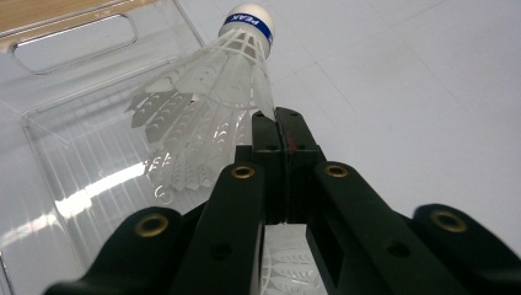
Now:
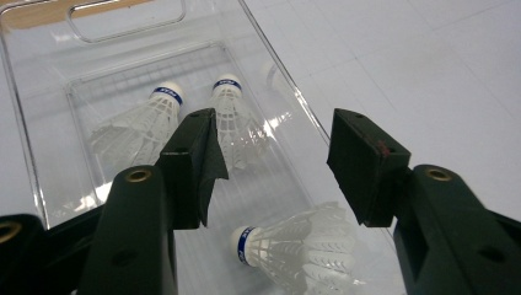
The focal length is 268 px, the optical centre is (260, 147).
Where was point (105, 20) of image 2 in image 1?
[56, 43]
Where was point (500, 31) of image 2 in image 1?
[452, 24]
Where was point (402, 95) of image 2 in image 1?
[362, 96]
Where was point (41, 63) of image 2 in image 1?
out of view
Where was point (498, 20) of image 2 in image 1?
[450, 13]
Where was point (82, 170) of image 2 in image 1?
[48, 204]
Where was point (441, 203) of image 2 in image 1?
on the gripper
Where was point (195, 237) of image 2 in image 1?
hidden
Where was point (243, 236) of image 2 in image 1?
hidden
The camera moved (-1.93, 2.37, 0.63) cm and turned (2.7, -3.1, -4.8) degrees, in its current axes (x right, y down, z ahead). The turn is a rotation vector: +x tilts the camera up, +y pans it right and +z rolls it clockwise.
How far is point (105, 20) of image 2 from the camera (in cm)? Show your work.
In image 1: (56, 43)
Lens distortion: small
Without the rotation = (56, 43) rotated by (-2.7, 3.1, 4.8) degrees = (90, 46)
Shift in y = 46 − 20 = 26 px
Pixels from centre = 46 − 147 = -101 px
Depth = (focal length × move down − pixels from centre × move ahead) ÷ shift = (268 × 2.37 − (-101) × 0.63) ÷ 26 = (635.16 − (-63.63)) ÷ 26 = 698.79 ÷ 26 = 26.9 cm
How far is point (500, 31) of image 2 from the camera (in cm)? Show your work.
In image 1: (452, 24)
Lens distortion: small
Without the rotation = (452, 24) rotated by (-2.7, 3.1, 4.8) degrees = (480, 51)
Shift in x = 480 − 500 = -20 px
Pixels from centre = 480 − 260 = 220 px
Depth = (focal length × move right − pixels from centre × move ahead) ÷ shift = (268 × (-1.93) − 220 × 0.63) ÷ (-20) = (-517.24 − 138.6) ÷ (-20) = -655.84 ÷ (-20) = 32.8 cm
